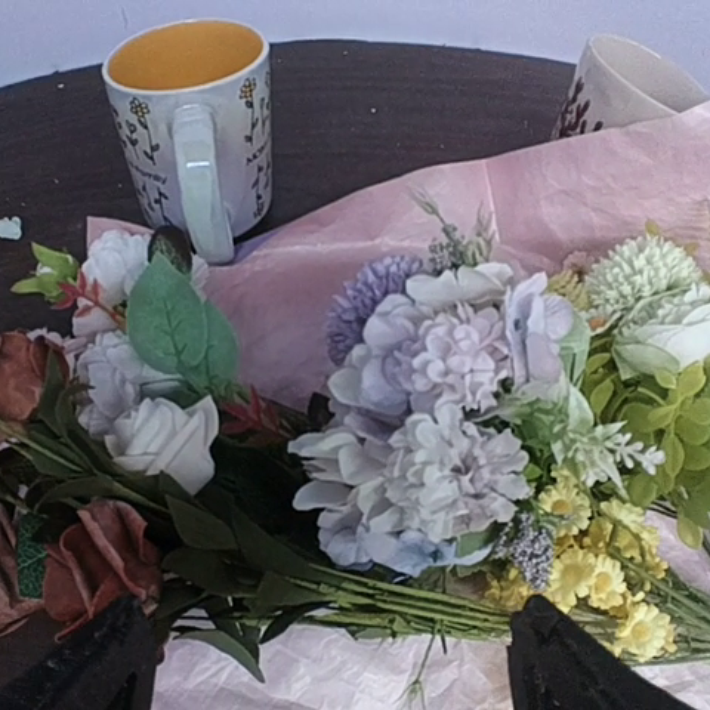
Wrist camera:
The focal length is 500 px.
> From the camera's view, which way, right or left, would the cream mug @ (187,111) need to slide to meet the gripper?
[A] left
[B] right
[B]
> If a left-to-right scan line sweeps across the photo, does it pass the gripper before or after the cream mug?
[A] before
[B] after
[B]
